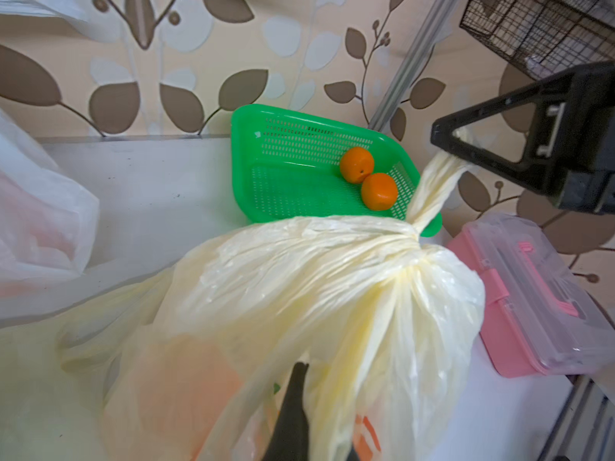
From the lens, the taut handle strap at [434, 187] is about 0.191 m away.
The range from the camera to pixel [27, 390] is 0.244 m.
Relative to the camera, pixel [82, 111] sits at a depth of 0.420 m.
In this image, the depth of pixel [450, 158] is roughly 0.195 m.
The range from the camera to pixel [313, 122] is 0.517 m.
